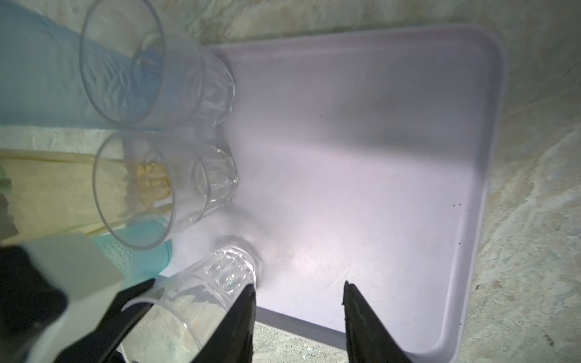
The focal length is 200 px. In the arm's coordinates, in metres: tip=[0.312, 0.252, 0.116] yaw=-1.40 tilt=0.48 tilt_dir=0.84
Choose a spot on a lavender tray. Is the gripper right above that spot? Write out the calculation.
Lavender tray: at (377, 157)
Spot straight below the gripper: (330, 222)
Offset right in the image ≈ 0.040 m
Offset up in the image ≈ 0.059 m
Image right, in the arm's axes = (cos(yaw), sin(yaw)) = (cos(-1.40), sin(-1.40)) = (0.170, -0.985)
Image up, in the arm's axes = (-sin(yaw), cos(yaw)) = (0.985, 0.170)
Move = offset right · image right + offset up · image up = 0.040 · (0.170, -0.985) + 0.059 · (0.985, 0.170) = (0.065, -0.029) m
Target = tip + move = (0.312, 0.252) + (0.065, -0.029) = (0.377, 0.223) m
Distance to move = √(0.065² + (-0.029)²) = 0.071 m
Lined up (within 0.02 m)? 0.071 ≥ 0.02, so no
